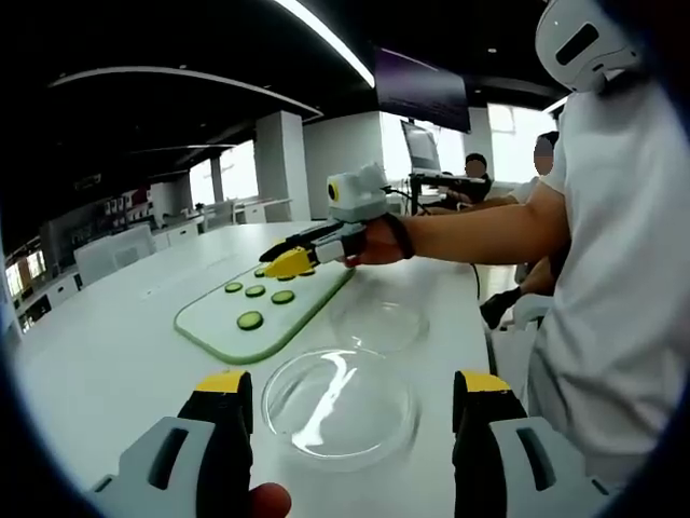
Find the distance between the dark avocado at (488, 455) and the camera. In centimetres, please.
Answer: Dark avocado not found
